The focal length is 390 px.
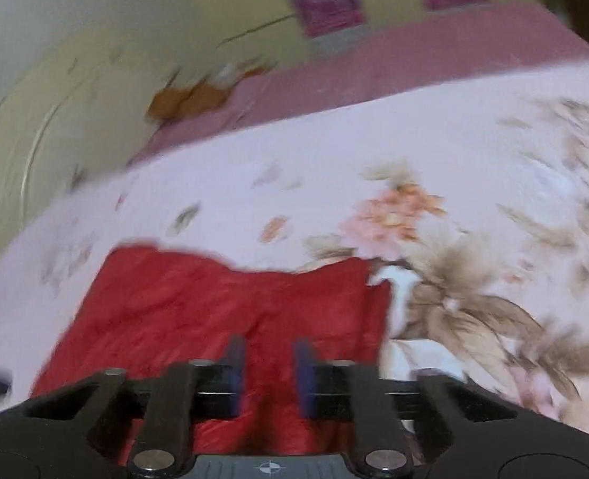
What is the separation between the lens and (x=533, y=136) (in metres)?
0.380

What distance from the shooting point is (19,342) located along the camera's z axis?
1.464 feet

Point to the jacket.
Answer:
(217, 302)

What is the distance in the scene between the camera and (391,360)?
265 millimetres

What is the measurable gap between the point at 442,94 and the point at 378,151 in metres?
0.155

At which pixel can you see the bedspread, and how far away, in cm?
(482, 149), 39.8 cm

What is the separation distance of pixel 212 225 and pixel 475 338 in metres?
0.322

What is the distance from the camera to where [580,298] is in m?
0.231

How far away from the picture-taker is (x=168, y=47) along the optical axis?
1899 millimetres

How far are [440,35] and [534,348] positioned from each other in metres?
1.595

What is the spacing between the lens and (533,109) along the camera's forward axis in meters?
0.416

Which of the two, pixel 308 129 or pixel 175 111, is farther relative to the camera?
pixel 175 111

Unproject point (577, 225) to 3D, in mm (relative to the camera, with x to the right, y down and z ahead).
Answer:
(238, -13, 275)

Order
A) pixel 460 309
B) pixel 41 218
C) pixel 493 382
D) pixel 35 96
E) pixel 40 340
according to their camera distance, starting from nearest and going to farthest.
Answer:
pixel 493 382
pixel 460 309
pixel 40 340
pixel 41 218
pixel 35 96

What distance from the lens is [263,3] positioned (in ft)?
6.937

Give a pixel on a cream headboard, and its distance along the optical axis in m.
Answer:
(21, 149), 1.102 m

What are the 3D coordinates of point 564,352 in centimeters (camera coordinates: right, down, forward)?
(17.8, 7.2, 21.1)

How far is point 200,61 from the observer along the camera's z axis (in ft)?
7.105

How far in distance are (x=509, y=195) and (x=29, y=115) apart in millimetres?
1431

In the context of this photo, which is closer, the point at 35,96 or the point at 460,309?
the point at 460,309
